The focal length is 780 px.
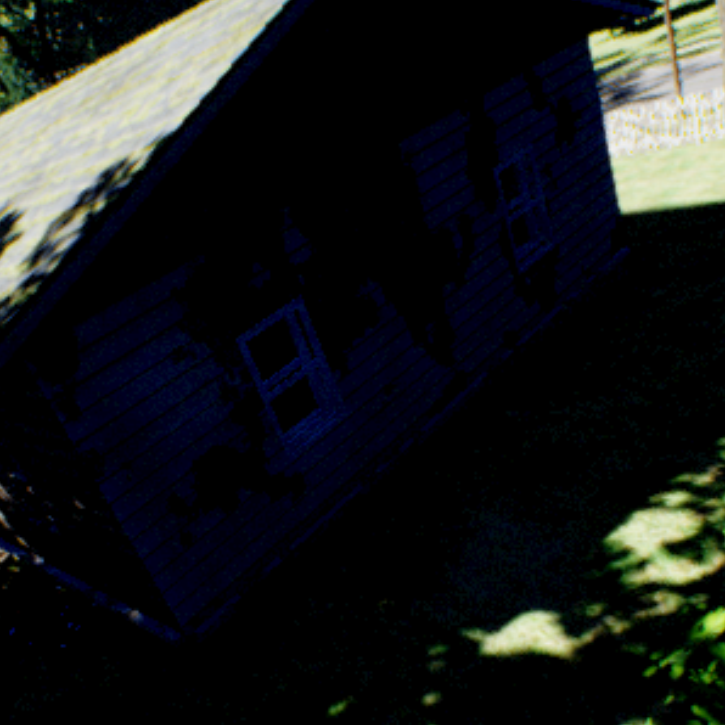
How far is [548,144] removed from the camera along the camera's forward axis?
12.4 meters

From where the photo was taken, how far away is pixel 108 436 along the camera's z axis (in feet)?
24.1

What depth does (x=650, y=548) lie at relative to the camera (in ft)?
23.8

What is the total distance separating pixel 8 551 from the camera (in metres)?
11.4

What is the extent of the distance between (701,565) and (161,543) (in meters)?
5.14

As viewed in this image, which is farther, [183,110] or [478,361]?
[478,361]

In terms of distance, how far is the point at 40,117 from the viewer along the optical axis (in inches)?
499

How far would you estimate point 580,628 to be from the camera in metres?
6.59

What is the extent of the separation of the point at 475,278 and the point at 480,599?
520cm

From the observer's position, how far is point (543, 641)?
6596mm

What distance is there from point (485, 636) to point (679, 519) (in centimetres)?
224

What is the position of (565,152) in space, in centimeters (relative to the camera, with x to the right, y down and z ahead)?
(310, -313, 1269)

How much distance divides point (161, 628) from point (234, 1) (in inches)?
287

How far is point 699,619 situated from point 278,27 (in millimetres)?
6777

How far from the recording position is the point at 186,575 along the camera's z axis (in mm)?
7950

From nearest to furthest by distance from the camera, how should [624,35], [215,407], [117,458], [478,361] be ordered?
[117,458] → [215,407] → [478,361] → [624,35]

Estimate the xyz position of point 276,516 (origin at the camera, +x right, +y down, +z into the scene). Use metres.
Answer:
(-1.01, 1.83, 8.79)

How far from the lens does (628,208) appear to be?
19.5m

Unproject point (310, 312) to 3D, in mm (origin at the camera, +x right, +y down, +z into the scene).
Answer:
(-625, -513, 9102)

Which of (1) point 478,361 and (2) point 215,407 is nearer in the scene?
(2) point 215,407

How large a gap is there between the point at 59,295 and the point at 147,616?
4.05 meters

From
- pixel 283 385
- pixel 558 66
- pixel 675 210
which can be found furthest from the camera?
pixel 675 210

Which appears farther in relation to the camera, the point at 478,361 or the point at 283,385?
the point at 478,361
